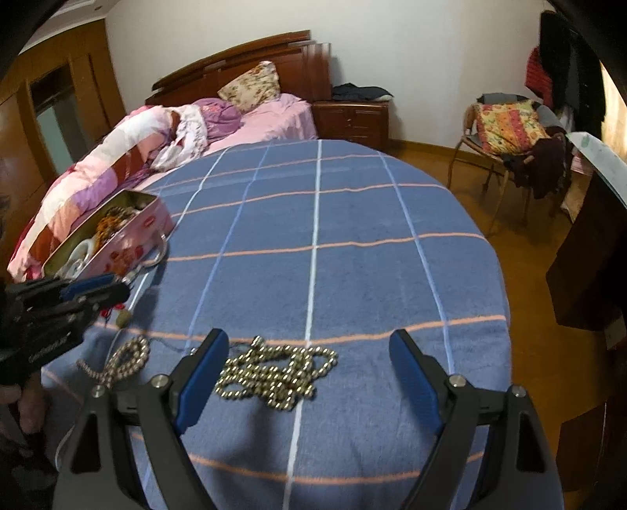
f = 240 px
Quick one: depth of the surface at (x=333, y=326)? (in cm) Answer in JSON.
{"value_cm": 15.6}
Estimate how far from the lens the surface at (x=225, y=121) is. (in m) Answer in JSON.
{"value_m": 1.046}
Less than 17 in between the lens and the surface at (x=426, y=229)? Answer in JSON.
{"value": true}
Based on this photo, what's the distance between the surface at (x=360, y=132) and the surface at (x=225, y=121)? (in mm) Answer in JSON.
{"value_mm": 879}
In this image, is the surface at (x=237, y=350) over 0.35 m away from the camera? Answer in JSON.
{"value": false}
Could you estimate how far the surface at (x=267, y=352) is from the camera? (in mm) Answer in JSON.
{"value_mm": 150}
